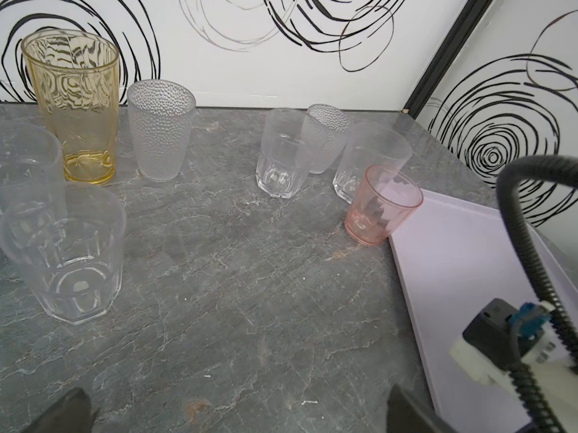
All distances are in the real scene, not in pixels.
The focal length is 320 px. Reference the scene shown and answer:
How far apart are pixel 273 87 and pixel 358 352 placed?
0.492m

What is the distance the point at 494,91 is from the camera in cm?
71.4

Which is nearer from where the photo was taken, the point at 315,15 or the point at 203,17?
the point at 203,17

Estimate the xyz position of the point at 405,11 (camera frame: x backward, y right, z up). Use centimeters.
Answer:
(-66.5, 21.8, 37.3)

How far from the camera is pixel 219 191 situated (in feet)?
1.374

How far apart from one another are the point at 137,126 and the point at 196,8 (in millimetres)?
260

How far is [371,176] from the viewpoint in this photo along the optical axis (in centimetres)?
43.2

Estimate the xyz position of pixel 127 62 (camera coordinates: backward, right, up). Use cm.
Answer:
(-48.3, -26.5, 23.5)

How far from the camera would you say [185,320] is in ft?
0.937

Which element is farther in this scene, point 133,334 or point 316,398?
point 316,398

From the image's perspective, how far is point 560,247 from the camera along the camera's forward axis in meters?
0.650

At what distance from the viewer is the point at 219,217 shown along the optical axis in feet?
1.276

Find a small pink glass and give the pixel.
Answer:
(382,205)

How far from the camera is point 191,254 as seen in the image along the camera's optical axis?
33.6 centimetres

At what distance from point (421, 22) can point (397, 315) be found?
0.591 m

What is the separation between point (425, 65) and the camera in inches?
30.98

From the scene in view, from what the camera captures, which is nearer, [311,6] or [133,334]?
[133,334]

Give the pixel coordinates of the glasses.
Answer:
[76,105]

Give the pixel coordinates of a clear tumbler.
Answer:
(67, 257)

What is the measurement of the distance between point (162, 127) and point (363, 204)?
25.5 cm
